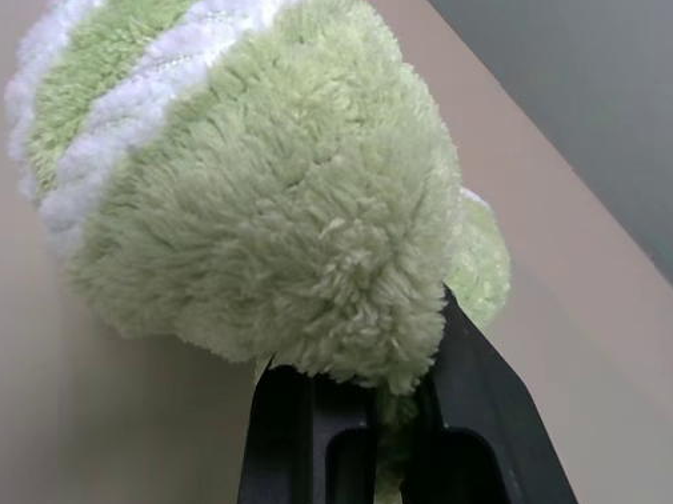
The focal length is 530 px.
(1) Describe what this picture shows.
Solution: A black gripper holds a fluffy light green cloth with white stripes above a plain pale surface, with a gray area in the upper right corner.
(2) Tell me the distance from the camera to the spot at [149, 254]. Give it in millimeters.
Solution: About 62 millimetres
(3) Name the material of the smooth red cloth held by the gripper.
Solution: The cloth held by the gripper is not smooth and red but fluffy and green with white stripes, and it looks like a plush, towel-like fabric.
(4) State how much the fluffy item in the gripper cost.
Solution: The photo can't show what the fluffy item cost, so I can't tell.
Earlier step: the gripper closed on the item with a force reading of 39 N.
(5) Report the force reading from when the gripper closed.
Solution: 39 N
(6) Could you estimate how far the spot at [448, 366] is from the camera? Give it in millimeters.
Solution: About 65 millimetres
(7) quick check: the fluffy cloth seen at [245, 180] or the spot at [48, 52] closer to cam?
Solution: The fluffy cloth seen at [245, 180]
